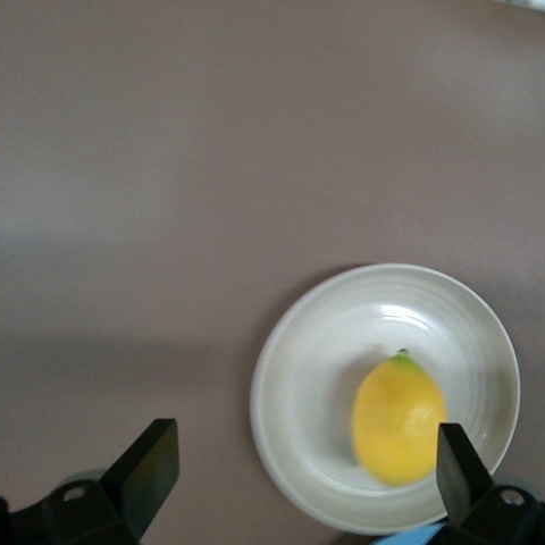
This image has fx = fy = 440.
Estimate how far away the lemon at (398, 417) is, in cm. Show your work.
Real span ≈ 8.1 cm
Edges: (381, 482), (414, 361)
Span in the image = √((414 − 381)² + (482 − 361)²) = 125 px
Depth = focal length × real span ÷ span in the image = 440 × 8.1 ÷ 125 = 28.5 cm
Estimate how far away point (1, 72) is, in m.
0.29
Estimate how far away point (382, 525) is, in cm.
32.4
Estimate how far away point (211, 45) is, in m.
0.31
